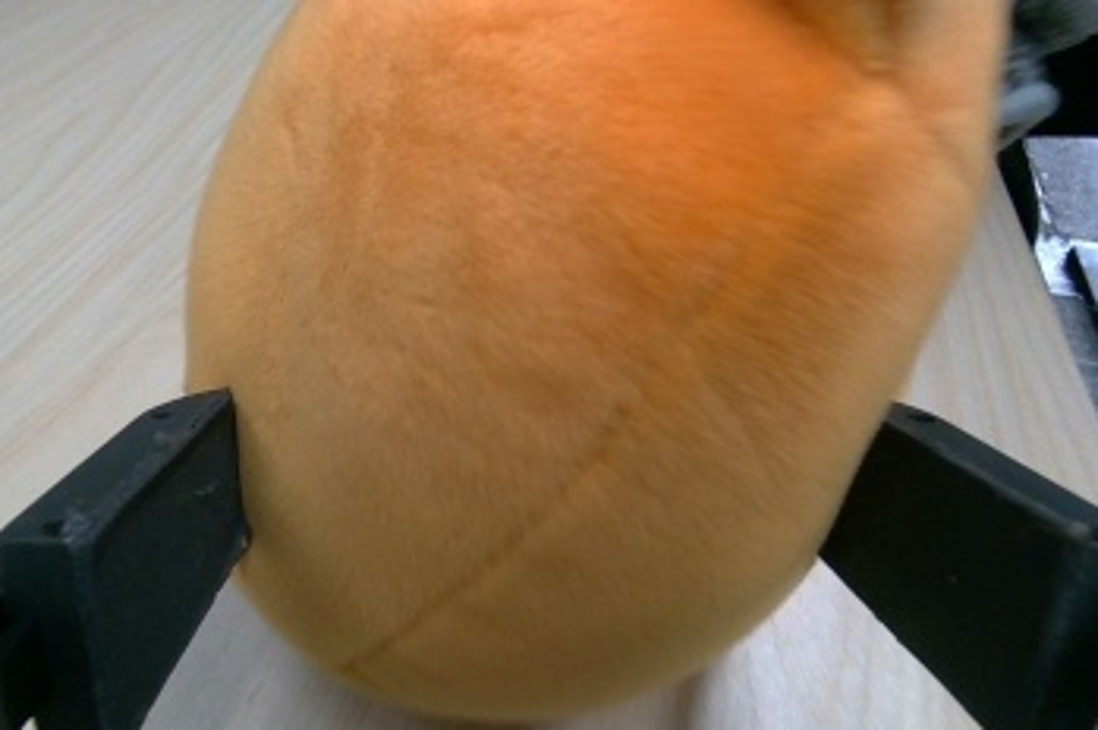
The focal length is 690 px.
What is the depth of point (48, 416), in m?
0.184
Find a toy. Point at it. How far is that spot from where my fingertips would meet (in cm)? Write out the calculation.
Where the fingertips would meet: at (523, 423), depth: about 11.4 cm
Toy: at (555, 363), depth: about 6.9 cm
Forward = object depth - fingertip depth = 6.9 - 11.4 = -4.5 cm
Right of the fingertips: about -0.1 cm
Down from the fingertips: about -0.9 cm
Straight-line distance = sqrt(forward^2 + right^2 + down^2) = sqrt((-4.5)^2 + (-0.1)^2 + (-0.9)^2) = 4.6 cm
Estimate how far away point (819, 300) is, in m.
0.063
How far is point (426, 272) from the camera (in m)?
0.073
